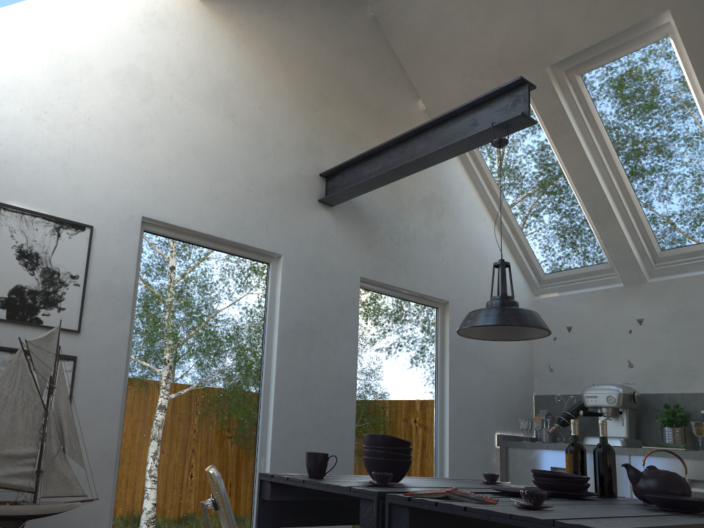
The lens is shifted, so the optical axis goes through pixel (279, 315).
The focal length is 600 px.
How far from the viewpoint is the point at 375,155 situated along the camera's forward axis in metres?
3.86

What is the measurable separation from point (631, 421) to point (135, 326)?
12.2ft

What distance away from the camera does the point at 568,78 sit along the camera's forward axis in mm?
4332

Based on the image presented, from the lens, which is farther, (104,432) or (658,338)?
(658,338)

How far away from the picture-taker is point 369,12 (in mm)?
4761

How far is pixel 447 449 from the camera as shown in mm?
4663

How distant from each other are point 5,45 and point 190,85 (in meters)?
1.06

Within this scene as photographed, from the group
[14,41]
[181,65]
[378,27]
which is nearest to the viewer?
[14,41]

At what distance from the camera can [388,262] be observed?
452cm

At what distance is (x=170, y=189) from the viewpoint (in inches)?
139

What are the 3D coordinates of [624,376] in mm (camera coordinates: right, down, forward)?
(2767, 488, 4805)

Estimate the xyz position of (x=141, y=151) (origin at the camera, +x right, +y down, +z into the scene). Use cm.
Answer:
(-77, -94, 345)

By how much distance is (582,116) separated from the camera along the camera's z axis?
4389 millimetres

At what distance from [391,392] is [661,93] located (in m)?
2.76

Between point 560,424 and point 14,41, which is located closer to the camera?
point 14,41

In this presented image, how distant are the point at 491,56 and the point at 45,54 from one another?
10.3 ft

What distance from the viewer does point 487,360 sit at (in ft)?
16.7

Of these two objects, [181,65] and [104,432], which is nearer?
[104,432]

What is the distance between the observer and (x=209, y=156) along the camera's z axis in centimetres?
371

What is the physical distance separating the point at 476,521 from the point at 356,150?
3.01 m

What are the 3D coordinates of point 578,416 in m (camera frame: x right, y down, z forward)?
(2.38, 0.80, 4.78)

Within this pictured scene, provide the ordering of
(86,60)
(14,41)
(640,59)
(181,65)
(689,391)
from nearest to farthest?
(14,41)
(86,60)
(181,65)
(640,59)
(689,391)

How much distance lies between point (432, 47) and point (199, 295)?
9.13ft
